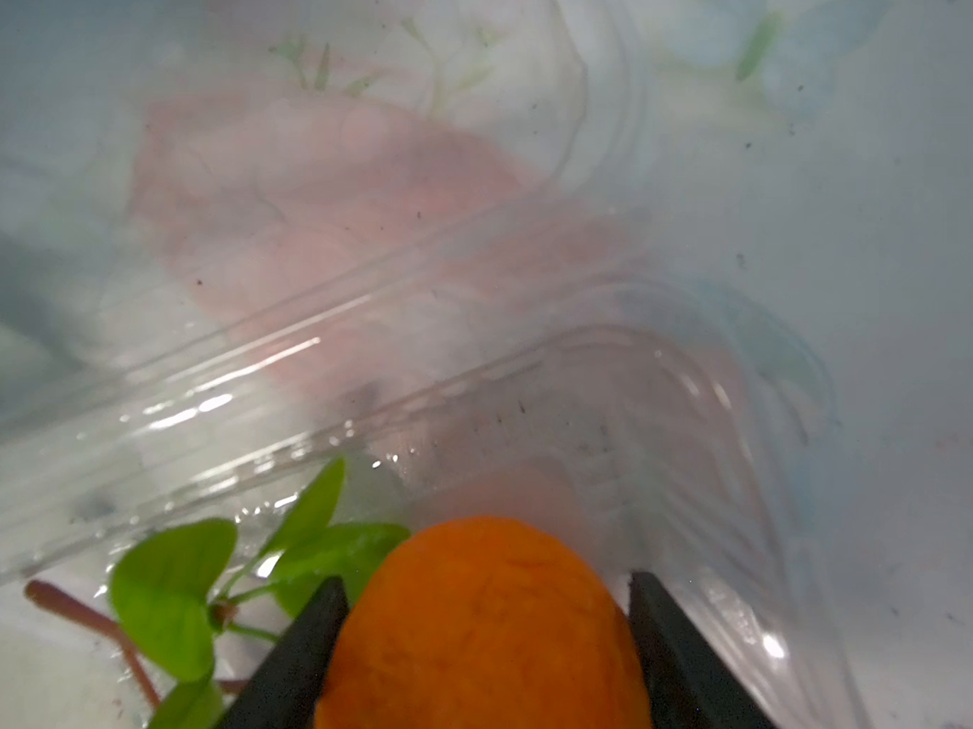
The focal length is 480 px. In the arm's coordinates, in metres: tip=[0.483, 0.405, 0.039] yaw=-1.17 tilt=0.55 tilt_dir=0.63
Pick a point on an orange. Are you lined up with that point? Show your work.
Orange: pixel (487, 635)
Going straight down, the gripper lands at: (479, 594)
Gap right in the image ≈ 0.004 m
Gap up in the image ≈ 0.005 m, ignoring height (the point only appears below the landing spot because of the viewpoint)
Image right, in the arm's axes = (cos(yaw), sin(yaw)) = (cos(-1.17), sin(-1.17)) = (0.390, -0.921)
Image up, in the arm's axes = (-sin(yaw), cos(yaw)) = (0.921, 0.390)
Move = gap right · image right + gap up · image up = 0.004 · (0.390, -0.921) + 0.005 · (0.921, 0.390) = (0.006, -0.002) m
Goal = tip + move = (0.483, 0.405) + (0.006, -0.002) = (0.489, 0.403) m
Distance to move = √(0.006² + (-0.002)²) = 0.006 m
Lined up (within 0.02 m)? 0.006 < 0.02, so yes
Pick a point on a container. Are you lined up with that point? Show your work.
Container: pixel (222, 178)
Going straight down, the gripper lands at: (479, 594)
Gap right in the image ≈ -0.071 m
Gap up in the image ≈ 0.088 m
Image right, in the arm's axes = (cos(yaw), sin(yaw)) = (cos(-1.17), sin(-1.17)) = (0.390, -0.921)
Image up, in the arm's axes = (-sin(yaw), cos(yaw)) = (0.921, 0.390)
Move = gap right · image right + gap up · image up = -0.071 · (0.390, -0.921) + 0.088 · (0.921, 0.390) = (0.053, 0.100) m
Goal = tip + move = (0.483, 0.405) + (0.053, 0.100) = (0.536, 0.505) m
Distance to move = √(0.053² + 0.100²) = 0.113 m
Lined up (within 0.02 m)? 0.113 ≥ 0.02, so no
